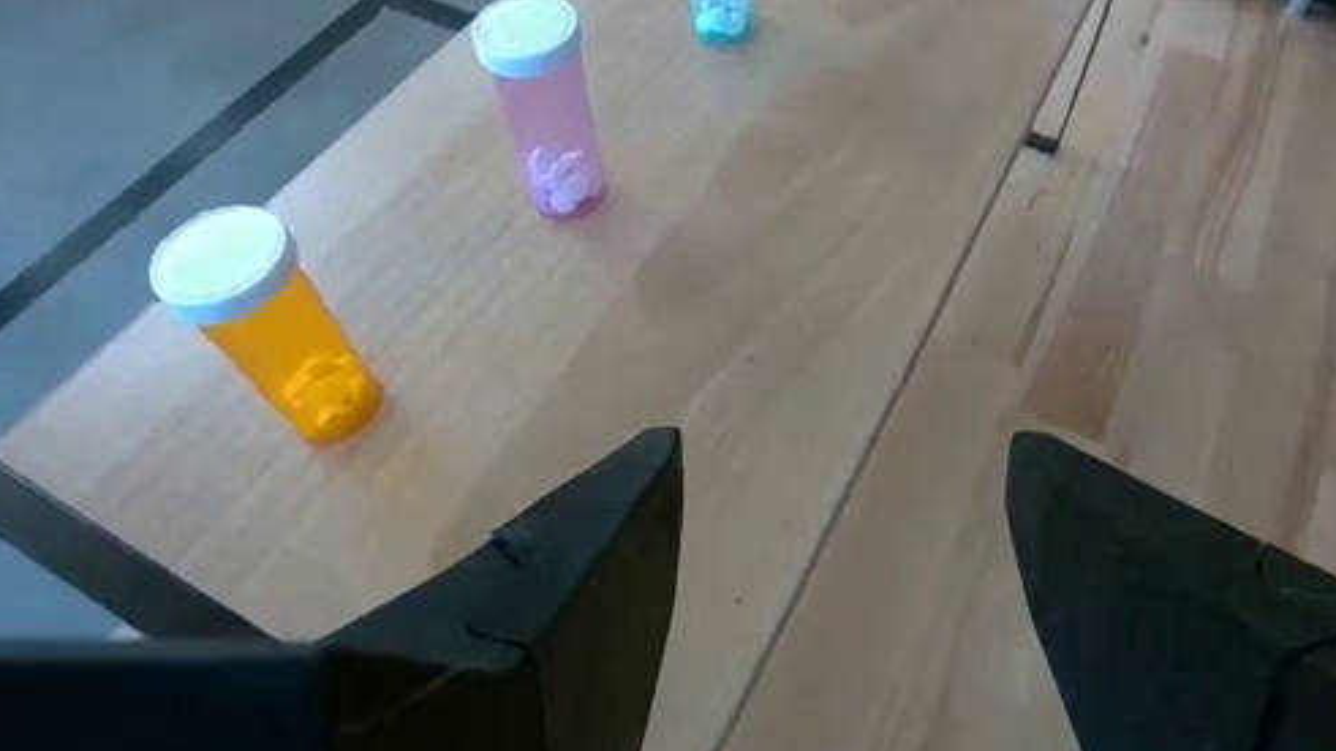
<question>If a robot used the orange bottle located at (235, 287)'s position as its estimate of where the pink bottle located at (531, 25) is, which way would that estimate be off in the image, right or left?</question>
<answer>left</answer>
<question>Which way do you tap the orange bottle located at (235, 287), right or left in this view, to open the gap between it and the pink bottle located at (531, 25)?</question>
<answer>left</answer>
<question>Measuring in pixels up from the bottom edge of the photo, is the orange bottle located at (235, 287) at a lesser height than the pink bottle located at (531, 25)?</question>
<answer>yes</answer>
